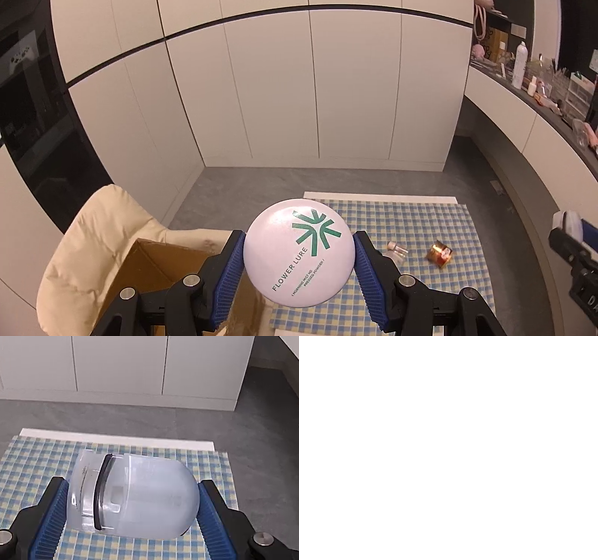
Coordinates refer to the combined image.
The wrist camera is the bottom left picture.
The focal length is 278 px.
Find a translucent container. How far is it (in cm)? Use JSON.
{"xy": [133, 496], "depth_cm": 10.7}
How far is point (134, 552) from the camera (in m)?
0.499
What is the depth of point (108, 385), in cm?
147.1
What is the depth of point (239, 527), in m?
0.078
